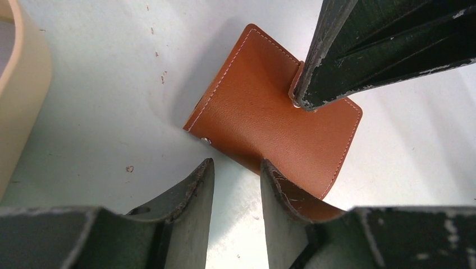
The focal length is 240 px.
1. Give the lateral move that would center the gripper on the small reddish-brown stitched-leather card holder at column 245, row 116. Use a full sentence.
To line the gripper up with the small reddish-brown stitched-leather card holder, it needs to move 5 mm to the right.
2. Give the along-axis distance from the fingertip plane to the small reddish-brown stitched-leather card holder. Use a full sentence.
Depth-wise, along the approach, the small reddish-brown stitched-leather card holder lies in front of the fingers by 20 mm.
